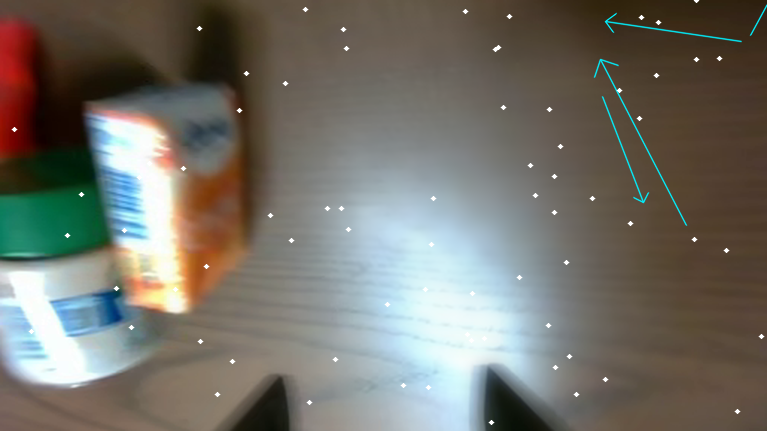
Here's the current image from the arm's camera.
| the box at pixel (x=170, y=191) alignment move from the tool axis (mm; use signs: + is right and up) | (-68, +17) |
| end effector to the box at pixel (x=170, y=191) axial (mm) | 79 |
